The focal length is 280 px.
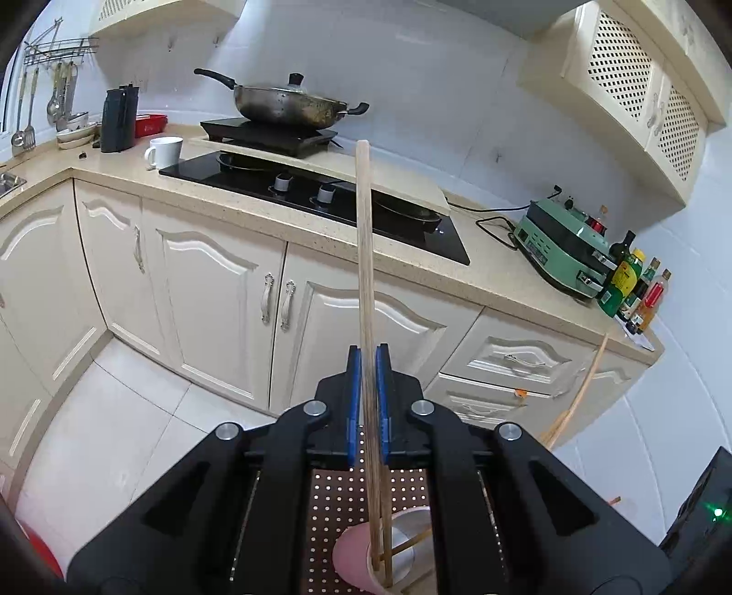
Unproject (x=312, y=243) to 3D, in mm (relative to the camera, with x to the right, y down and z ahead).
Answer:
(-97, -70, 492)

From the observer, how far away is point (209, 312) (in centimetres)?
64.0

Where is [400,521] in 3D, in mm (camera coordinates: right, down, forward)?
(23, 172, 148)

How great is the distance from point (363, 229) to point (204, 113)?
1.22m

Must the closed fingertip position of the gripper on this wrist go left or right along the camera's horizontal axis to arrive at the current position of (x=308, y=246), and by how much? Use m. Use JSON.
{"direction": "left", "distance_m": 0.106}

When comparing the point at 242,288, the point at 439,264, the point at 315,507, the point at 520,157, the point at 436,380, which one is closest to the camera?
the point at 315,507

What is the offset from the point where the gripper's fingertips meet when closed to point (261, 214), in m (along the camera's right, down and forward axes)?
(-0.192, -0.159, 0.350)

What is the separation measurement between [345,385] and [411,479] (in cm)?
26.3

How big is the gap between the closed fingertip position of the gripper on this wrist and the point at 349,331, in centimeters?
48.0

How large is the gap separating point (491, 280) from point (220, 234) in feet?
1.84

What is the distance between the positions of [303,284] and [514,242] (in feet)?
2.29

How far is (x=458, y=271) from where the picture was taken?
1.720ft

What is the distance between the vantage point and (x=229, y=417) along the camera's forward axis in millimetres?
859

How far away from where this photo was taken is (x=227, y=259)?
0.55 metres

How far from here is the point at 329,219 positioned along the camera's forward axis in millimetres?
535

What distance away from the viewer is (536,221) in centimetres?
74.4

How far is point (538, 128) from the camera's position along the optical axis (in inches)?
30.78

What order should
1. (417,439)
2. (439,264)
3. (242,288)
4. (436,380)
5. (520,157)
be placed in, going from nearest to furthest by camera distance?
(417,439) → (439,264) → (242,288) → (436,380) → (520,157)

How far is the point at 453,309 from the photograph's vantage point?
54.1 centimetres

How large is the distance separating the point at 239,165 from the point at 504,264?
2.351ft

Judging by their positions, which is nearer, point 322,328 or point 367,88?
point 322,328

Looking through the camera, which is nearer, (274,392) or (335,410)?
(335,410)

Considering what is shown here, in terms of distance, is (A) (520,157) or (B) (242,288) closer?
(B) (242,288)

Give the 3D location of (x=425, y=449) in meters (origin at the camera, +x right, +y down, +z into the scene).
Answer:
(0.015, 0.044, 0.064)

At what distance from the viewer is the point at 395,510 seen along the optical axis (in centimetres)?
22.5

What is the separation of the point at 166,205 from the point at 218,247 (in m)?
0.17

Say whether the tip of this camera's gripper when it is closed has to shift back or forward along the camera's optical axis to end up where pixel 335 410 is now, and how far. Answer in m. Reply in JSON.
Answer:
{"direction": "back", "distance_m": 0.052}
